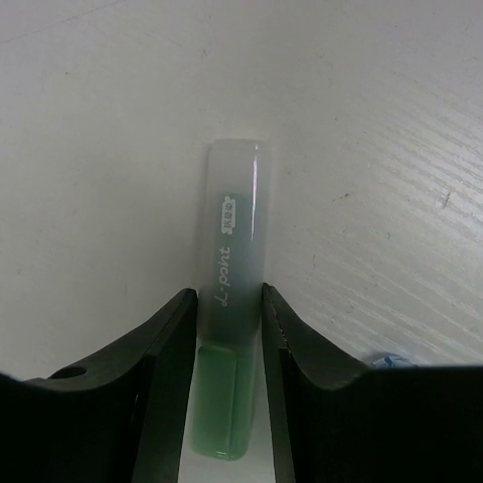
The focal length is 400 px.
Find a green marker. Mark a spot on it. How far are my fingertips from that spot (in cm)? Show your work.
Where the fingertips would meet: pixel (229, 295), depth ≈ 14.9 cm
Green marker: pixel (237, 161), depth ≈ 14.0 cm
Ahead = object depth - fingertip depth = 14.0 - 14.9 = -0.9 cm
Right of the fingertips ≈ 0.3 cm
Down from the fingertips ≈ -4.8 cm
Distance = √(ahead² + right² + down²) = √((-0.9)² + 0.3² + (-4.8)²) = 4.9 cm
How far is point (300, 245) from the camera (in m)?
0.145
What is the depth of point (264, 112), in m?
0.145
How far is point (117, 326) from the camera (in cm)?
16.1
